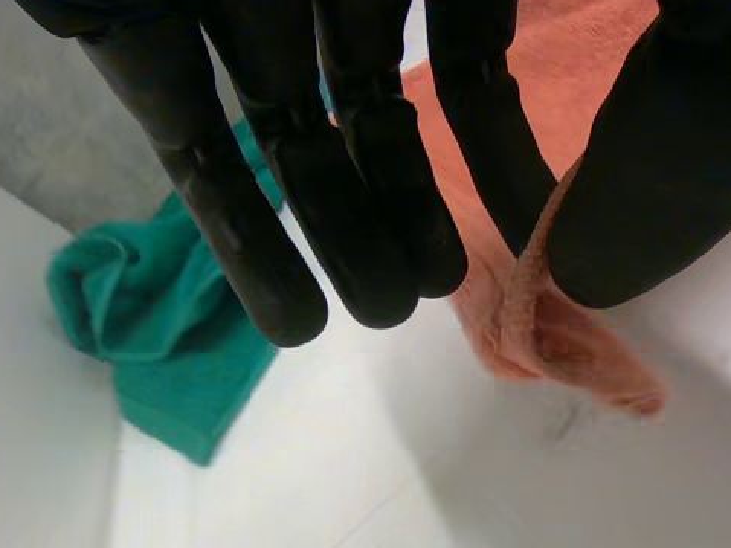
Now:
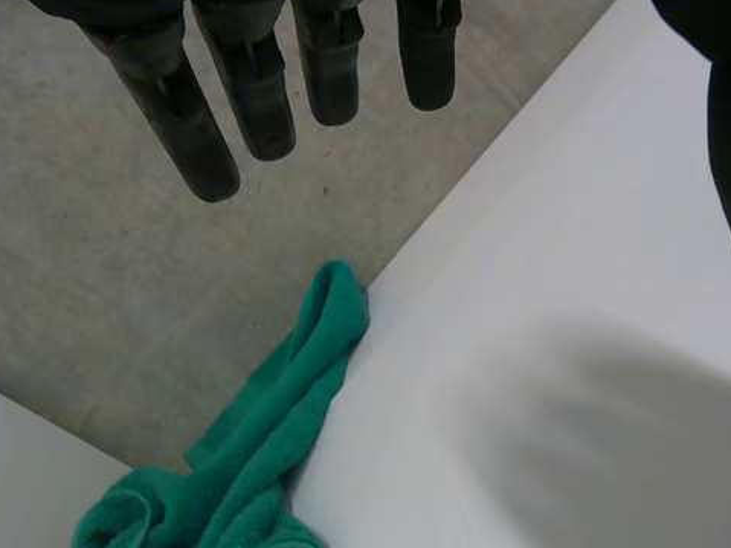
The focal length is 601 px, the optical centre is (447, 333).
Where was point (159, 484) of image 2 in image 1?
[129, 234]
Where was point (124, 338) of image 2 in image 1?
[69, 101]
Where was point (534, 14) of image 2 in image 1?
out of view
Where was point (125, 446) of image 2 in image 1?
[72, 217]
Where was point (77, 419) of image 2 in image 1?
[19, 183]
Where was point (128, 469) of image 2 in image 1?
[77, 239]
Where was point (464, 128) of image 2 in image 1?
out of view
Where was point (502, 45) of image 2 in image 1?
out of view
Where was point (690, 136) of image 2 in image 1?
out of view
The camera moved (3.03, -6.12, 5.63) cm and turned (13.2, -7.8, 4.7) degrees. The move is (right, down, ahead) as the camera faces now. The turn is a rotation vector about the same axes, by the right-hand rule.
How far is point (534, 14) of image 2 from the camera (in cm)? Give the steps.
Same point in image 1: out of view, so can't triangulate
Depth ≈ 63.2 cm
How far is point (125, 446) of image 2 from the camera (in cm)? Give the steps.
Same point in image 1: (72, 217)
Lens distortion: small
Without the rotation = (72, 217) rotated by (-13.2, 7.8, -4.7) degrees = (179, 385)
Disparity in y = 385 − 446 = -61 px
Pixels from centre = 385 − 333 = 52 px
Depth = (focal length × move down − pixels from centre × move ahead) / disparity = (601 × (-6.12) − 52 × 5.63) / (-61) = (-3678.12 − 292.76) / (-61) = -3970.88 / (-61) = 65.1 cm
